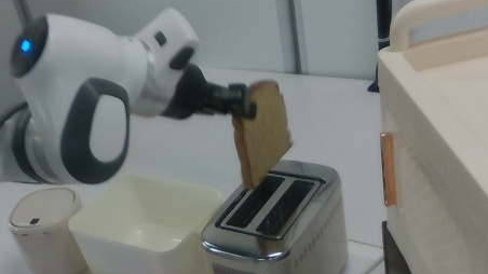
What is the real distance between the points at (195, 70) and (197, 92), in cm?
2.8
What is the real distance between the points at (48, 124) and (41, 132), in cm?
1.5
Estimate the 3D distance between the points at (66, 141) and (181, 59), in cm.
17.2
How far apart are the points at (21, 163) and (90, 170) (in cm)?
9.7
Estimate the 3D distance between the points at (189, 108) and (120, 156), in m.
0.144
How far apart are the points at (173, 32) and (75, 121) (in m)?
0.162
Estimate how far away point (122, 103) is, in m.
0.695
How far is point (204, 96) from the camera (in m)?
0.808
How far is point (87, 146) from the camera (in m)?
0.668
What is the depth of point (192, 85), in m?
0.791
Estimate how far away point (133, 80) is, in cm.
72.5
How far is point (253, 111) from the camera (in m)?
0.902
